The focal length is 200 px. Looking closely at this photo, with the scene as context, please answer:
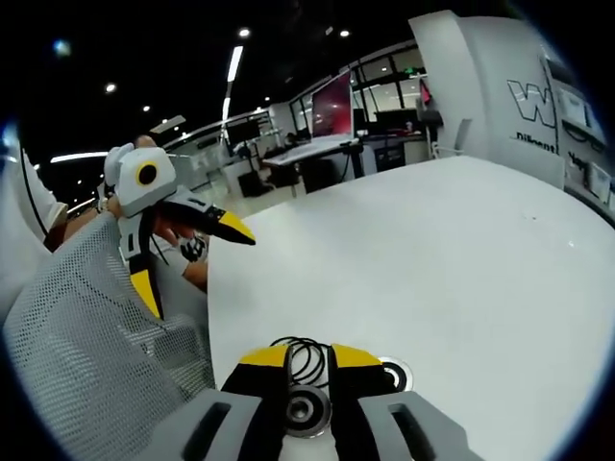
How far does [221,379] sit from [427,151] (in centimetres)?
236.3

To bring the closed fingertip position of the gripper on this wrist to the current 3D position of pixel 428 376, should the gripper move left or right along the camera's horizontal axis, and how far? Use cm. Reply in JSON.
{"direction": "right", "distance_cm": 9.0}

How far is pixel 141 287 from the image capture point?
0.437 feet

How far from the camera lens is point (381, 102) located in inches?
101.42

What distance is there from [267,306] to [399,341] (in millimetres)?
147

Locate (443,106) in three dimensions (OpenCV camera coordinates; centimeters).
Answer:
(134.7, -139.4, 136.4)

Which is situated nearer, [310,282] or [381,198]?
[310,282]

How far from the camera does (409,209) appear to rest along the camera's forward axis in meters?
0.344

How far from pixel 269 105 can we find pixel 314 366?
5.035 meters

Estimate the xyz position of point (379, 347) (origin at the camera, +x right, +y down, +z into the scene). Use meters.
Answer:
(0.060, 0.090, 0.154)

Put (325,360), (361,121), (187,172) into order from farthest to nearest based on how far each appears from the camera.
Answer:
(187,172)
(361,121)
(325,360)

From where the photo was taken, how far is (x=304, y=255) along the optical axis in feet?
0.969

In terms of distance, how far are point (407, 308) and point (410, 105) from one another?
122.37 inches

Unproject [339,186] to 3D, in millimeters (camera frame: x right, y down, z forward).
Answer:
(80, -155, 535)

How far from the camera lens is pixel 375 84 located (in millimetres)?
2480

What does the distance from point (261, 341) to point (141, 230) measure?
18.0 centimetres

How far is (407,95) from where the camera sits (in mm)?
2084

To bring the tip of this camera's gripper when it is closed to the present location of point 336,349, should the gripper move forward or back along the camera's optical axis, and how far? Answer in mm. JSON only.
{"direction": "back", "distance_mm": 30}

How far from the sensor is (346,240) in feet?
0.996

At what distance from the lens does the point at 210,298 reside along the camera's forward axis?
0.838 ft

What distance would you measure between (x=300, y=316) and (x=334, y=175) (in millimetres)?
1823

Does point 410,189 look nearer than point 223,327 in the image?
No

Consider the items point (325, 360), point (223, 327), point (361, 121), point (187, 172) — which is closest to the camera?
point (325, 360)

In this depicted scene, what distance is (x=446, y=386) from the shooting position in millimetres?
102

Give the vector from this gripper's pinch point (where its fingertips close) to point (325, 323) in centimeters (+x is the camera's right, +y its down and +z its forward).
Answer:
(1.1, 1.7, 6.5)

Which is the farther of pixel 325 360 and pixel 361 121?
pixel 361 121

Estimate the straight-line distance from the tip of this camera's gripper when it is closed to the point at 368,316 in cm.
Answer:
8.0
